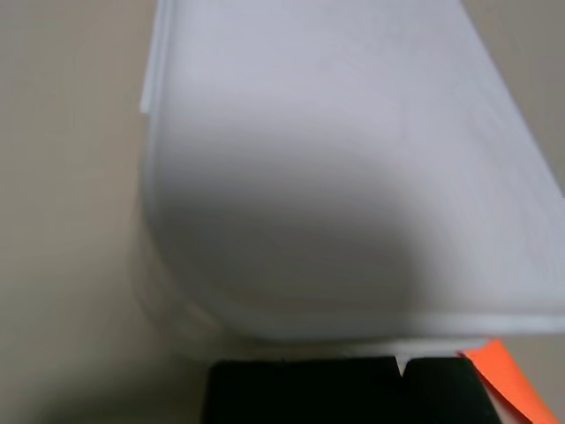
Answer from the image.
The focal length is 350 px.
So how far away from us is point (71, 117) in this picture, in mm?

about 104 mm

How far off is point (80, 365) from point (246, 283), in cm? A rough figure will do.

about 5 cm

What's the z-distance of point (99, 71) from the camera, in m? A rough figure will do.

about 0.11 m

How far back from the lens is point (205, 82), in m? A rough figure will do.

about 0.12 m

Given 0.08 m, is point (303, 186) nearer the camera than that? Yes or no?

no

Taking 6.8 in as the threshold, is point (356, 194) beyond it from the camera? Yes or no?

no

